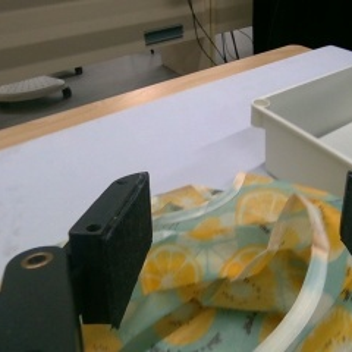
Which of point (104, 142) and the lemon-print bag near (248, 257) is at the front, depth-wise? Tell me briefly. The lemon-print bag near (248, 257).
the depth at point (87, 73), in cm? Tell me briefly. I'd estimate 218.9 cm.
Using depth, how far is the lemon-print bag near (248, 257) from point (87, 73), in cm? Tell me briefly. Somewhere around 220.7 cm.
